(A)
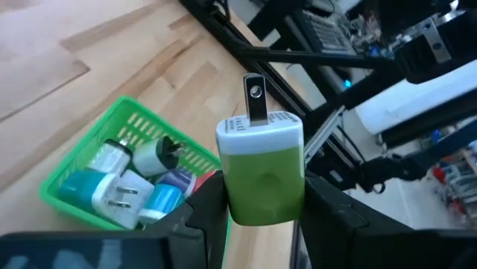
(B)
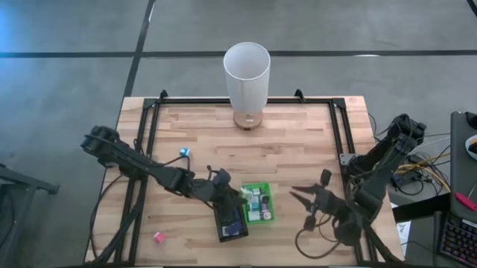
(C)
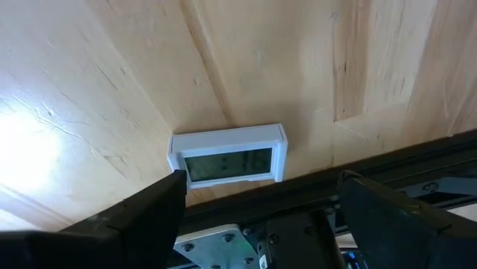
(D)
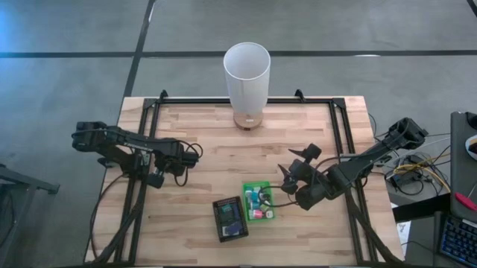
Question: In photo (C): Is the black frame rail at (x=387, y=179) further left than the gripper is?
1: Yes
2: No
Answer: 2: No

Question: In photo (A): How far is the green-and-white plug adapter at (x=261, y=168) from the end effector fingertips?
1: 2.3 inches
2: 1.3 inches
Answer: 2: 1.3 inches

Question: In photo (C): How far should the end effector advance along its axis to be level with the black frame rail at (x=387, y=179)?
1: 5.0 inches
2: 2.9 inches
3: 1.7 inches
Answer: 3: 1.7 inches

